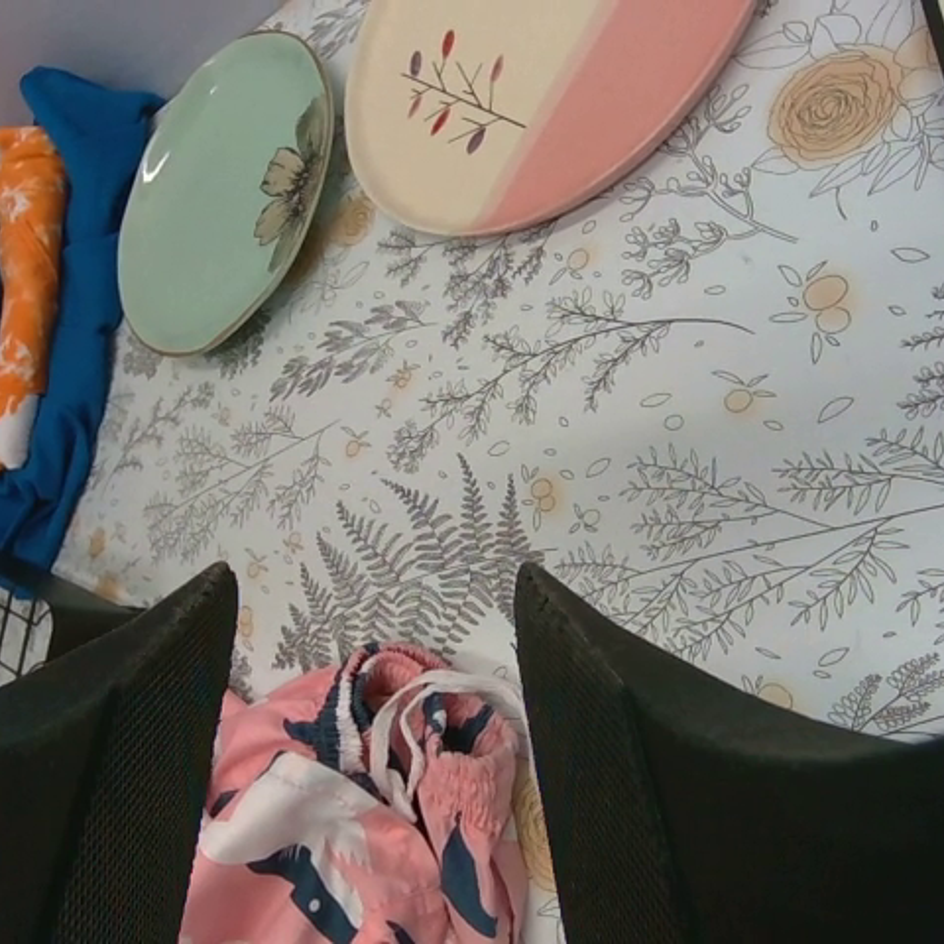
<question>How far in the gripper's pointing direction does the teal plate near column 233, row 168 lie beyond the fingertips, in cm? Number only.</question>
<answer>36.7</answer>
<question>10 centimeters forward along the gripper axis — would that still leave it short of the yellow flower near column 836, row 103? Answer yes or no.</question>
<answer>yes</answer>
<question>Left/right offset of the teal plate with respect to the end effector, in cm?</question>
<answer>9.0 to the left</answer>
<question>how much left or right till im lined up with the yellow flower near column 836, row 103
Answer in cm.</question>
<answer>15.2 to the right</answer>
